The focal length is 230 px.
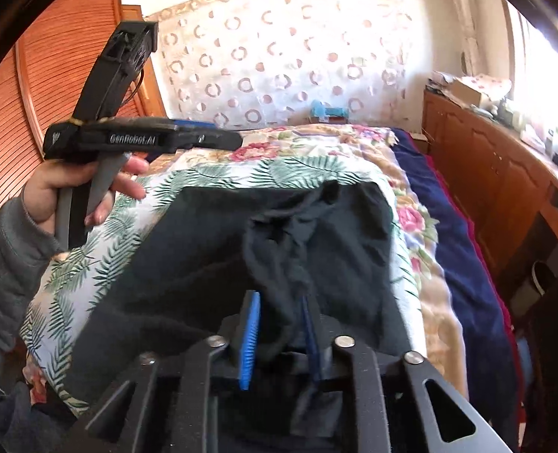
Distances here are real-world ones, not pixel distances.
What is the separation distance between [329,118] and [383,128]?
589mm

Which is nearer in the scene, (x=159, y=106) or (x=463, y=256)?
(x=463, y=256)

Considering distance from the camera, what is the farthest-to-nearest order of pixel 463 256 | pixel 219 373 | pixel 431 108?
pixel 431 108, pixel 463 256, pixel 219 373

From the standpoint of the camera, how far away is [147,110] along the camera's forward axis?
1.152 metres

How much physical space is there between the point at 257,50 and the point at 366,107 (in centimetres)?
102.0

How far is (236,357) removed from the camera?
6.8 centimetres

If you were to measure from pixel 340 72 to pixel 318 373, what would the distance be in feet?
6.804

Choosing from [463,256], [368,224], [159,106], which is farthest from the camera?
[159,106]

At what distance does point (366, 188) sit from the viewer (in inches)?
13.31

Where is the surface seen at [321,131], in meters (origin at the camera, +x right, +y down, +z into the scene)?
(0.238, -0.540, 1.273)

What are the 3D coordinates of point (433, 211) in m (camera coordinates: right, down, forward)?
(0.507, -0.060, 0.668)

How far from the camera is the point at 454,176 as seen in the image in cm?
128.8

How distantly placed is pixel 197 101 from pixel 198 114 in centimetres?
14.6

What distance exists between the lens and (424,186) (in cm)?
80.4

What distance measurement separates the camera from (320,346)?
7.4 cm

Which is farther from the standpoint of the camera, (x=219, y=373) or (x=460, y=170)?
(x=460, y=170)

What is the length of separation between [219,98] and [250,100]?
0.294 metres

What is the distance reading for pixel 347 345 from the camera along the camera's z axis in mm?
71

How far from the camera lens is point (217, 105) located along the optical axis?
197.1 cm

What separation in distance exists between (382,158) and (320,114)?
0.994m

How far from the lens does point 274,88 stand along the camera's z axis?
5.906ft

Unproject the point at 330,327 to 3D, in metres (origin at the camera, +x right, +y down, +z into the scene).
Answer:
(0.020, 0.039, 0.085)

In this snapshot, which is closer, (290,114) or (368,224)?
(368,224)
